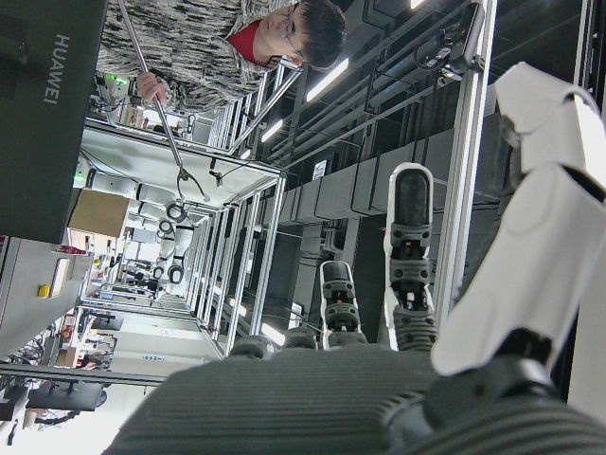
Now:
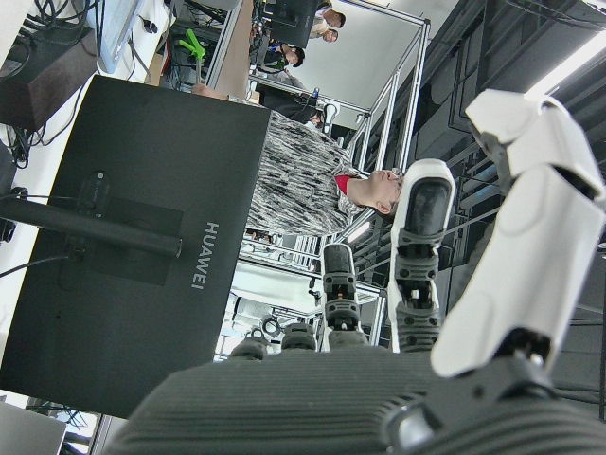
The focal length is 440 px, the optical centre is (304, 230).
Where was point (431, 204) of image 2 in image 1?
moved
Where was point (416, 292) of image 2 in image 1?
moved
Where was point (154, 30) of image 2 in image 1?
out of view
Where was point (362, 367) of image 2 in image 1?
on the gripper
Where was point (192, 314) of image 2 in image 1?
[47, 129]
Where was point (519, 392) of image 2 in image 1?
on the gripper
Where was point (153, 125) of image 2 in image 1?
out of view
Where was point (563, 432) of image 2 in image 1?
on the gripper
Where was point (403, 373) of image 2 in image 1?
on the gripper
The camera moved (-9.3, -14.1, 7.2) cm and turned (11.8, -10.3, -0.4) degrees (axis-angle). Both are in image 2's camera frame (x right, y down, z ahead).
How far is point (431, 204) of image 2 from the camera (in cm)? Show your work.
Same point in image 1: it moved, so can't triangulate
Estimated depth ≈ 17.8 cm
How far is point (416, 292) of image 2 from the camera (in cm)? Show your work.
Same point in image 1: it moved, so can't triangulate
Estimated depth ≈ 19.2 cm
